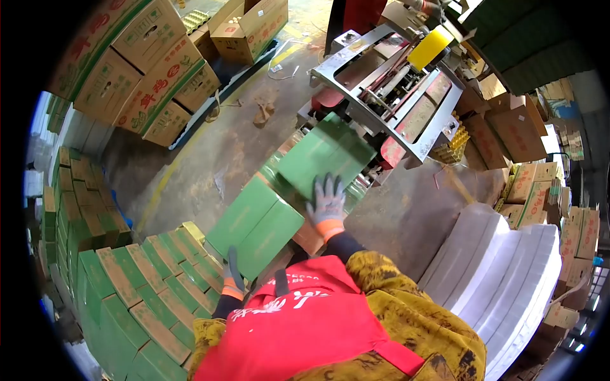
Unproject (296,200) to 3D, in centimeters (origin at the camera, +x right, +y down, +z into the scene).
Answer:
(-9.1, 1.6, 62.9)

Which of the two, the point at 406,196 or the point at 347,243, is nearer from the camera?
the point at 347,243

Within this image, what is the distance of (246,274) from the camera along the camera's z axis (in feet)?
1.628

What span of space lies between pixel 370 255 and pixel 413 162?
1.033 feet

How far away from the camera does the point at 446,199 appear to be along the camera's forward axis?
1540 millimetres

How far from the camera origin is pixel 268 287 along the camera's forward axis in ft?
1.356

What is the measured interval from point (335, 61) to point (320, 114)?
20.1cm

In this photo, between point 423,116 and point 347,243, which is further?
point 423,116

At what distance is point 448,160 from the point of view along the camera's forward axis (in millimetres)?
1486

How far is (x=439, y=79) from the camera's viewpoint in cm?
69.3

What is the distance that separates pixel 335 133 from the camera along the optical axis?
56.5 cm

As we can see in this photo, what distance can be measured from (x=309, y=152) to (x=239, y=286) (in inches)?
17.08

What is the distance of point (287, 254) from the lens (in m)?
1.315

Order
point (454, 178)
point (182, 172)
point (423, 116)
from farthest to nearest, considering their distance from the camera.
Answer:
point (454, 178) → point (182, 172) → point (423, 116)

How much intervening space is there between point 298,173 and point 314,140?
109mm

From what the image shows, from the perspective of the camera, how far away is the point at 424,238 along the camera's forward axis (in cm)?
146.9

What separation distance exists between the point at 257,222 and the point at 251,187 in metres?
0.102

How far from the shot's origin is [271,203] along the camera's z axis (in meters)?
0.535

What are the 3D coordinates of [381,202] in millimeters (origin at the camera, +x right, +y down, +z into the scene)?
(431, 50, 1448)

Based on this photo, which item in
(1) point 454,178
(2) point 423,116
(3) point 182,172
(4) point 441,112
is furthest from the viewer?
(1) point 454,178

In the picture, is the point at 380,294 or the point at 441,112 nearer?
the point at 380,294

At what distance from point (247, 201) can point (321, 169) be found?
22.9 centimetres

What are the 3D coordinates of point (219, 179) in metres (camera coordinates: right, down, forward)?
(-0.767, -0.118, 1.272)
